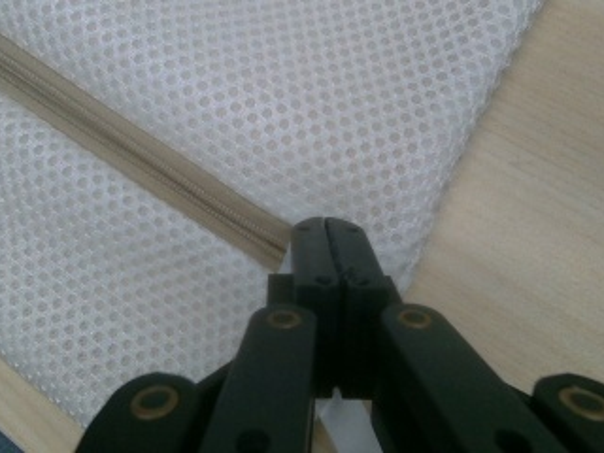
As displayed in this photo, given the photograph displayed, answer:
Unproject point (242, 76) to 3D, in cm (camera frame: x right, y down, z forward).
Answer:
(-1.8, -4.7, 12.6)

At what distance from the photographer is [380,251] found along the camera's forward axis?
9.9 centimetres

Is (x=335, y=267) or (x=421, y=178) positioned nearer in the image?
(x=335, y=267)

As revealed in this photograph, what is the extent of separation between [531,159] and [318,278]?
0.080 meters

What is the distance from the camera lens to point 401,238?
10.3 centimetres

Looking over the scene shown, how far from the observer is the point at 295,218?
0.324 ft

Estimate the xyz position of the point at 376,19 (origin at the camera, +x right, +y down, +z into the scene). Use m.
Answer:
(0.023, -0.064, 0.126)

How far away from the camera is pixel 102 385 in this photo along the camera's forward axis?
0.339 feet

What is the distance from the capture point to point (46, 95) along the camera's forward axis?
5.26 inches

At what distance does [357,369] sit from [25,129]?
0.414 feet

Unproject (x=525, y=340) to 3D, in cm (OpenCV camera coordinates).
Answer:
(5.9, 3.0, 11.0)

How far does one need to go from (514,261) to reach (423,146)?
4.1 centimetres

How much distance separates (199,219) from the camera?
10.1cm

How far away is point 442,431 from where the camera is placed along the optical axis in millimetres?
48

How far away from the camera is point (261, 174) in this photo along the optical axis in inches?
4.00

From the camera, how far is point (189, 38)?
13.0cm

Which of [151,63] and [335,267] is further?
[151,63]

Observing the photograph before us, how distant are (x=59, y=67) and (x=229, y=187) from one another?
0.083 metres

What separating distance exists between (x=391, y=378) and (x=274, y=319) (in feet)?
0.068

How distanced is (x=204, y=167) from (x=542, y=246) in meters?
0.100
